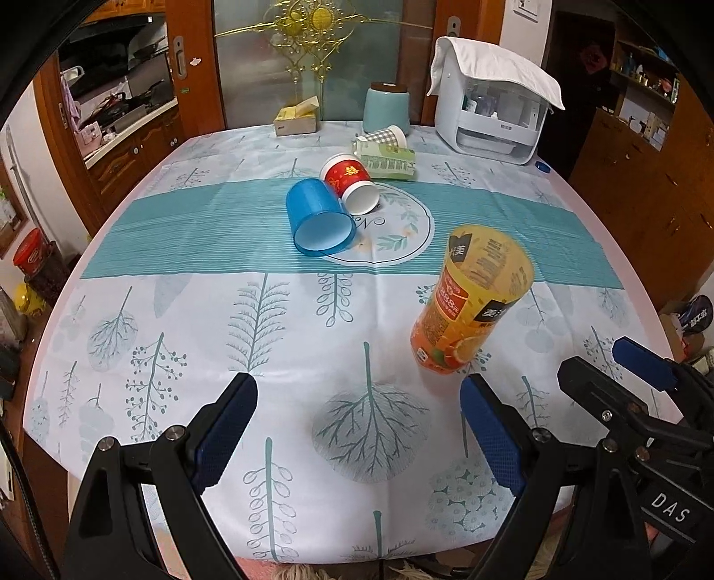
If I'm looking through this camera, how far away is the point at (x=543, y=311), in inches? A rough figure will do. About 11 in.
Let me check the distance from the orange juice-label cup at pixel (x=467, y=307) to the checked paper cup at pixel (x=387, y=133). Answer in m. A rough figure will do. About 0.42 m.
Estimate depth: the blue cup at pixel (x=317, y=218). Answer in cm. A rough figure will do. About 29 cm.
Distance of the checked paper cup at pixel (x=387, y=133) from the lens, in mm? About 438 mm.
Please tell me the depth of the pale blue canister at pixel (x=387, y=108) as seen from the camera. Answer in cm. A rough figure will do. About 51 cm.
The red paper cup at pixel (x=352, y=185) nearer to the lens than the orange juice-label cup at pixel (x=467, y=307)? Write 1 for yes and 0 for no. 0
